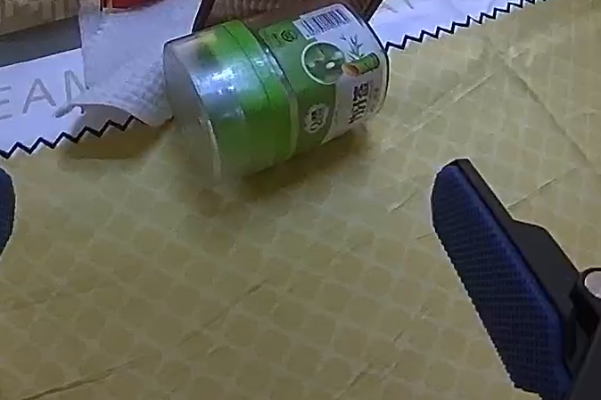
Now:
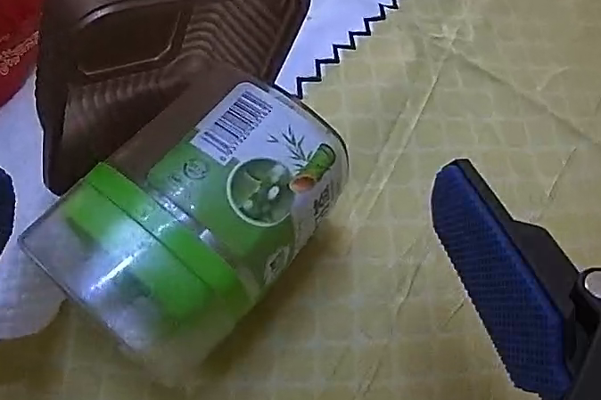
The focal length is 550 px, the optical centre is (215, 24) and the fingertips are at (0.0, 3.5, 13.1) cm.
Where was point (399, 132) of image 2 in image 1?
[444, 100]
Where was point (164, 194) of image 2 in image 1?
[265, 44]
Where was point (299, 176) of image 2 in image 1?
[350, 63]
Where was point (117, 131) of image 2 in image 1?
[249, 14]
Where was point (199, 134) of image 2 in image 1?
[299, 20]
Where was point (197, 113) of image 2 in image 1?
[303, 10]
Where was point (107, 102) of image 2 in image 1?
[251, 7]
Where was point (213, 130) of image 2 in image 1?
[308, 20]
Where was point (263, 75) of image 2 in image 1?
[358, 14]
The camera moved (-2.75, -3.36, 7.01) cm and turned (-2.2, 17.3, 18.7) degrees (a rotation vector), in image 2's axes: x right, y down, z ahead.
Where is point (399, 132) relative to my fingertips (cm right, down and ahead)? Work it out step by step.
Match in image 1: (444, 100)
Lens distortion: too large to triangulate
Depth by eye ≈ 17.4 cm
Right of the camera ≈ 6.1 cm
Down from the camera ≈ 3.6 cm
Offset = (right, down, depth) - fingertips = (6.1, 3.6, 17.4) - (0.0, 3.5, 13.1) = (6.1, 0.1, 4.3) cm
Between the fingers? no
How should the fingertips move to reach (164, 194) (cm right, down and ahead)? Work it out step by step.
Match in image 1: (265, 44)
Lens distortion: small
Without the rotation = (265, 44) rotated by (2.2, -17.3, -18.7) degrees = (100, 33)
Shift in y = 33 - 194 = -161 px
Pixels from centre = 33 - 24 = 9 px
Depth = (focal length * move down - pixels from centre * move ahead) / shift = (550 * (-3.36) - 9 * 7.01) / (-161) = (-1848 - 63.09) / (-161) = -1911.09 / (-161) = 11.9 cm
Right of the camera ≈ -1.2 cm
Down from the camera ≈ 3.8 cm
Offset = (right, down, depth) - fingertips = (-1.2, 3.8, 11.9) - (0.0, 3.5, 13.1) = (-1.2, 0.3, -1.2) cm
Between the fingers? yes
